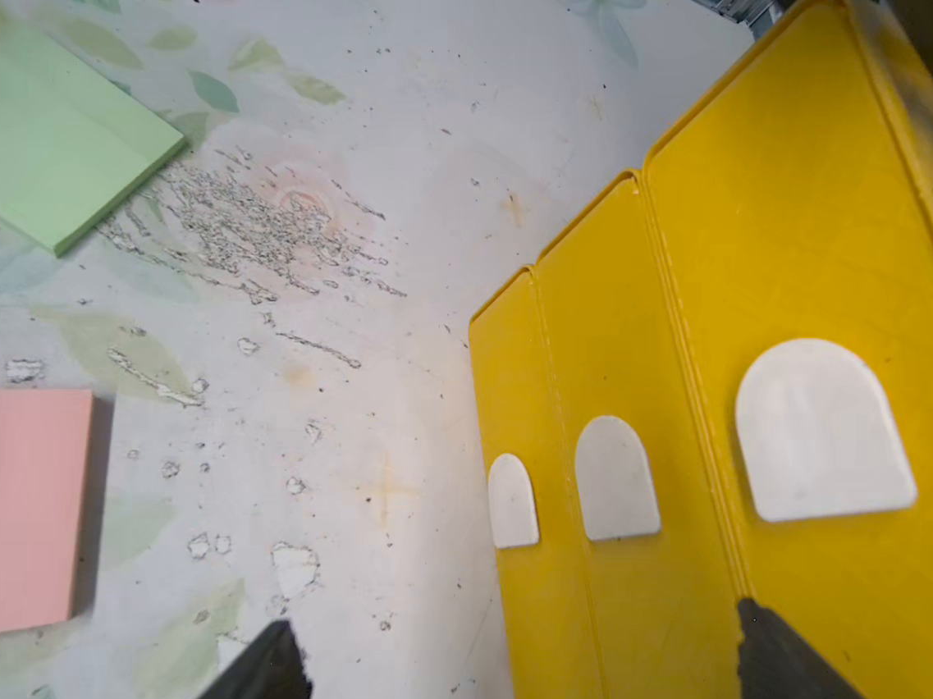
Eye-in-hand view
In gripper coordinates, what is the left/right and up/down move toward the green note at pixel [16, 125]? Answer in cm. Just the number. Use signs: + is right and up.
(-21.1, 5.2)

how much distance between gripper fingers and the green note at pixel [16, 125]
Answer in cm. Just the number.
28.3

